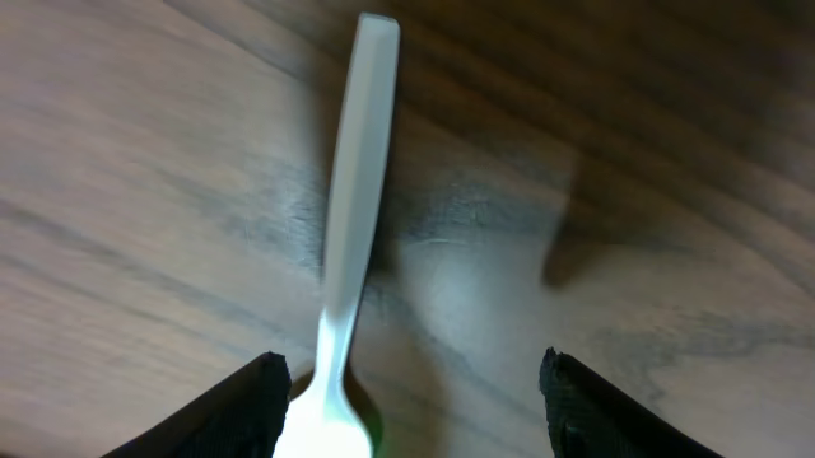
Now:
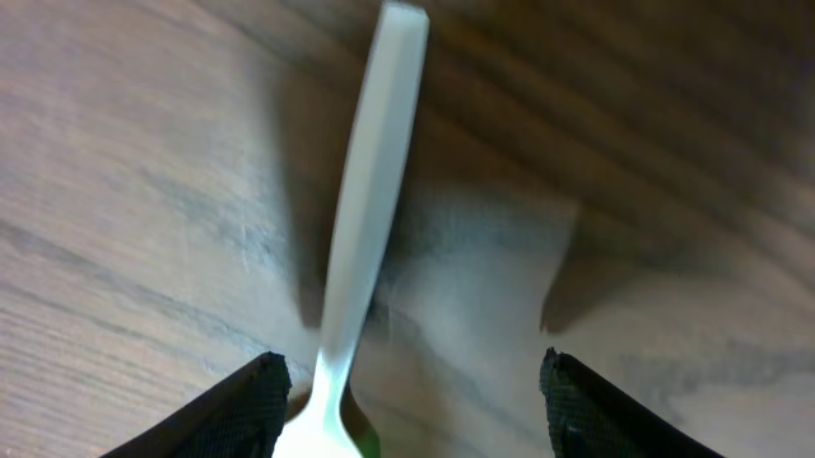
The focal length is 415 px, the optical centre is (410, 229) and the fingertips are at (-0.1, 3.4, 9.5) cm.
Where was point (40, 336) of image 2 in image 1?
[77, 322]
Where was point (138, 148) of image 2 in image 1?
[155, 151]
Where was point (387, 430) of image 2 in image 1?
[388, 405]
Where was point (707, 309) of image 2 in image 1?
[677, 284]
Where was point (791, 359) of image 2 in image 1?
[762, 331]
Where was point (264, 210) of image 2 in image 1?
[267, 203]
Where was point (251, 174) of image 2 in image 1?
[255, 171]
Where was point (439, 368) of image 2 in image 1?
[432, 346]
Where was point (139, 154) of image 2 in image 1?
[156, 156]
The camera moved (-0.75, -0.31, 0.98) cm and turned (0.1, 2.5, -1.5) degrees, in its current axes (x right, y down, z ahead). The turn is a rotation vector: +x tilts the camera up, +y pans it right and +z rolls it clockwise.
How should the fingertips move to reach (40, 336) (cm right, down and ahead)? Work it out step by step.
In image 1: (77, 322)
Lens distortion: small
Corrected for the turn = (77, 322) rotated by (-0.1, -2.5, 1.5) degrees = (44, 317)
Disparity in y = 317 - 336 = -19 px
Pixels from centre = 317 - 229 = 88 px
Depth = (focal length × move down - pixels from centre × move ahead) / disparity = (415 × (-0.31) - 88 × 0.98) / (-19) = (-128.65 - 86.24) / (-19) = -214.89 / (-19) = 11.3 cm
Right of the camera ≈ -10.2 cm
Down from the camera ≈ 3.0 cm
From the fingertips = (right, down, depth) - fingertips = (-10.2, 3.0, 11.3) - (-0.1, 3.4, 9.5) = (-10.1, -0.4, 1.8) cm
Between the fingers? no
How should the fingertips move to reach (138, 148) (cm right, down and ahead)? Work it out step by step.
In image 1: (155, 151)
Lens distortion: small
Corrected for the turn = (155, 151) rotated by (-0.1, -2.5, 1.5) degrees = (132, 142)
Disparity in x = 132 - 138 = -6 px, too small to triangulate
Depth ≈ 8.9 cm
Right of the camera = (x - centre x) × depth / focal length = (138 - 410) × 8.9 / 415 = -5.8 cm
Down from the camera = (y - centre y) × depth / focal length = (148 - 229) × 8.9 / 415 = -1.7 cm
From the fingertips = (right, down, depth) - fingertips = (-5.8, -1.7, 8.9) - (-0.1, 3.4, 9.5) = (-5.7, -5.1, -0.6) cm
Between the fingers? no
